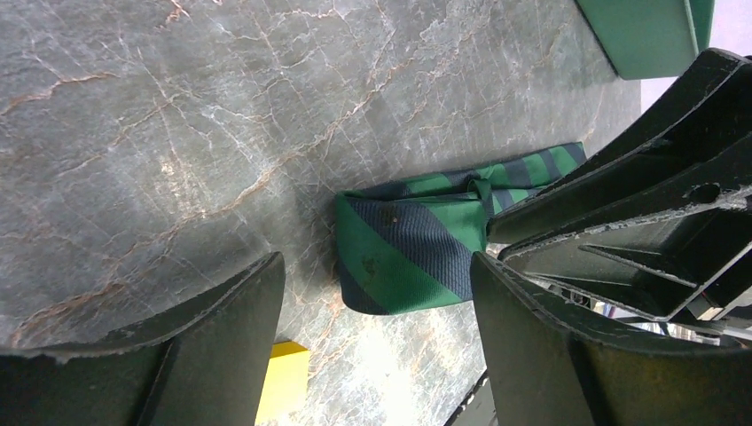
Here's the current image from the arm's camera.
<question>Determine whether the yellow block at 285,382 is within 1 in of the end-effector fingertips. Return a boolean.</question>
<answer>false</answer>
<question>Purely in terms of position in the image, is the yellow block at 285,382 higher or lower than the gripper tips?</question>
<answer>lower</answer>
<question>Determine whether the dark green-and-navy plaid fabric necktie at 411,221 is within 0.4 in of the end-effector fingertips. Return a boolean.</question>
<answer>false</answer>
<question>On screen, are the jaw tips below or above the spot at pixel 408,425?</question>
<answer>above</answer>
